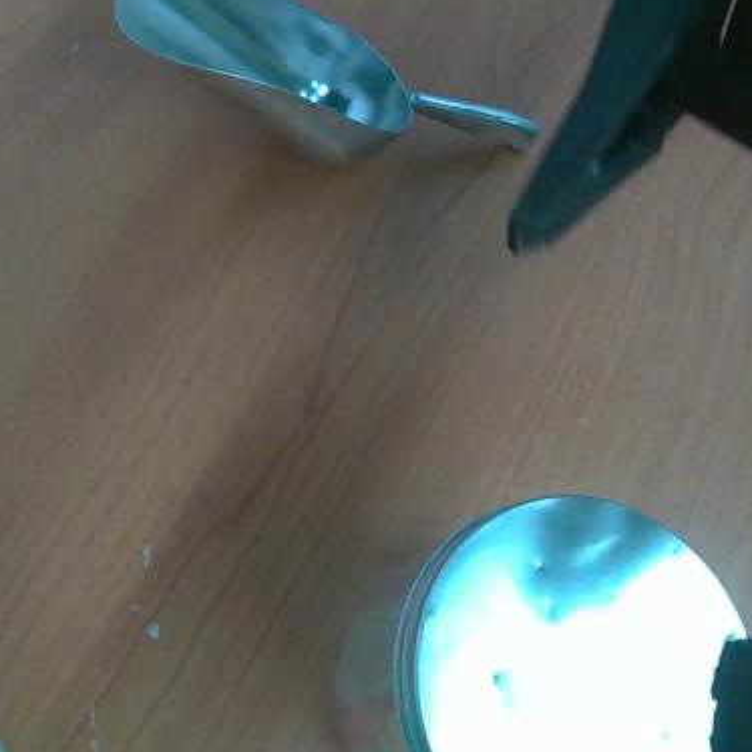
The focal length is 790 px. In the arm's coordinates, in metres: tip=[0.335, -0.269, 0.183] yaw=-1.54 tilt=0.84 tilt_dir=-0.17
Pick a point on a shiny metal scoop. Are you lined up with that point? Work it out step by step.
Shiny metal scoop: at (268, 51)
Going straight down, the gripper lands at: (240, 709)
Gap right in the image ≈ -0.003 m
Gap up in the image ≈ 0.235 m
Image right, in the arm's axes = (cos(yaw), sin(yaw)) = (cos(-1.54), sin(-1.54)) = (0.031, -1.000)
Image up, in the arm's axes = (-sin(yaw), cos(yaw)) = (1.000, 0.031)
Move = gap right × image right + gap up × image up = -0.003 × (0.031, -1.000) + 0.235 × (1.000, 0.031) = (0.235, 0.010) m
Target = tip + move = (0.335, -0.269) + (0.235, 0.010) = (0.570, -0.259) m
Distance to move = √(0.235² + 0.010²) = 0.235 m
Lined up (within 0.02 m)? 0.235 ≥ 0.02, so no
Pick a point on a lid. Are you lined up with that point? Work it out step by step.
Lid: at (578, 624)
Going straight down, the gripper lands at: (240, 709)
Gap right in the image ≈ 0.069 m
Gap up in the image ≈ 0.017 m
Image right, in the arm's axes = (cos(yaw), sin(yaw)) = (cos(-1.54), sin(-1.54)) = (0.031, -1.000)
Image up, in the arm's axes = (-sin(yaw), cos(yaw)) = (1.000, 0.031)
Move = gap right × image right + gap up × image up = 0.069 × (0.031, -1.000) + 0.017 × (1.000, 0.031) = (0.019, -0.068) m
Target = tip + move = (0.335, -0.269) + (0.019, -0.068) = (0.354, -0.337) m
Distance to move = √(0.019² + (-0.068)²) = 0.071 m
Lined up (within 0.02 m)? 0.071 ≥ 0.02, so no
